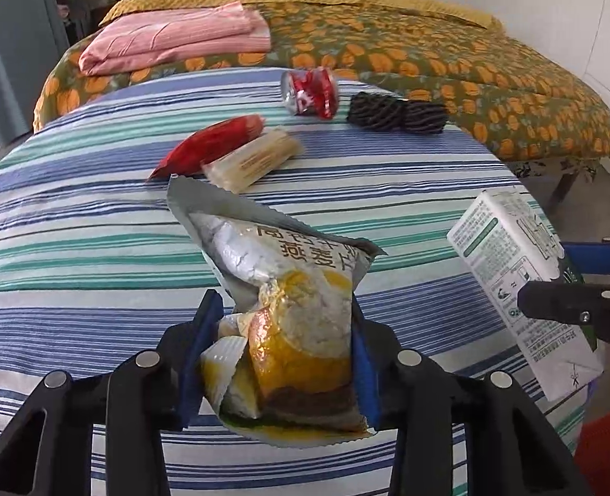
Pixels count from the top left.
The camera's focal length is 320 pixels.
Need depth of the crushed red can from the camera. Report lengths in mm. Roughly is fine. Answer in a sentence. Its depth is about 309 millimetres.
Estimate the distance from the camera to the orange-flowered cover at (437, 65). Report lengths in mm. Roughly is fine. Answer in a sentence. It's roughly 544 millimetres from the lens.
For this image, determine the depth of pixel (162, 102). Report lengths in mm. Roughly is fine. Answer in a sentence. It's about 352 millimetres away.
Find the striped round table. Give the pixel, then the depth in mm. (71, 248), 205 millimetres
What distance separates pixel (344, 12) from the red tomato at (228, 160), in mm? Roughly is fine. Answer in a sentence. I'd need a view that shows the red tomato, and this one doesn't.
